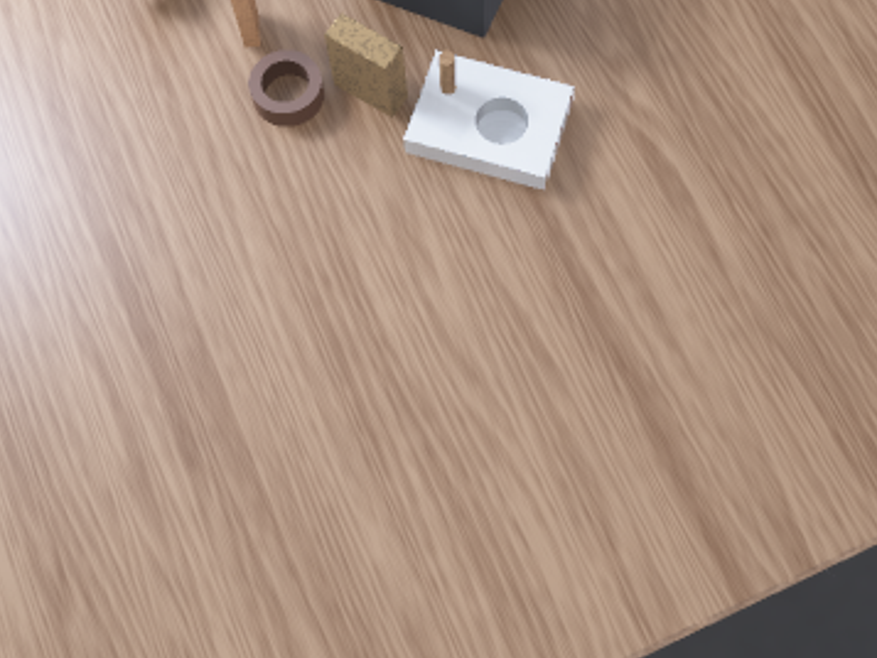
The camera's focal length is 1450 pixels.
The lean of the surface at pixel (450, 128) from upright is 90°.
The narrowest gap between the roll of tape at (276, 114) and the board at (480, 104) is 6.5 centimeters.
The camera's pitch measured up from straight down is 21°.
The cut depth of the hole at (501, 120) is 1.7 centimeters.
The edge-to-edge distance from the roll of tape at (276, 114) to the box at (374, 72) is 0.7 centimeters.
